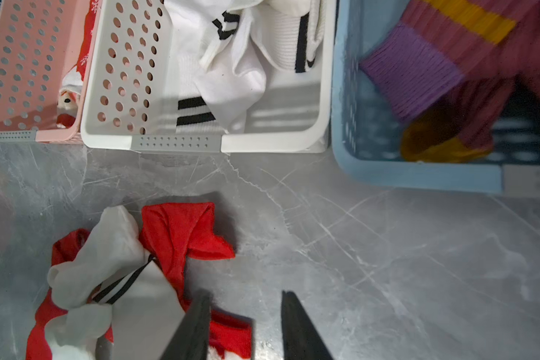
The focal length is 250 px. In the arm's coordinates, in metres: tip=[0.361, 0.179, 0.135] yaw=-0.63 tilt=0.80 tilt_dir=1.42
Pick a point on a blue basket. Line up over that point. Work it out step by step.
Blue basket: at (529, 168)
Going straight down, the gripper lands at: (303, 263)
Gap right in the image ≈ 0.107 m
Gap up in the image ≈ 0.048 m
Image right, in the arm's axes = (cos(yaw), sin(yaw)) = (cos(-0.63), sin(-0.63)) = (0.808, -0.589)
Image up, in the arm's axes = (-sin(yaw), cos(yaw)) = (0.589, 0.808)
Move = gap right × image right + gap up × image up = 0.107 × (0.808, -0.589) + 0.048 × (0.589, 0.808) = (0.115, -0.024) m
New position = tip + move = (0.361, 0.179) + (0.115, -0.024) = (0.476, 0.155) m
Distance to move = √(0.115² + (-0.024)²) = 0.117 m
Already lined up (within 0.02 m)? 0.117 ≥ 0.02, so no
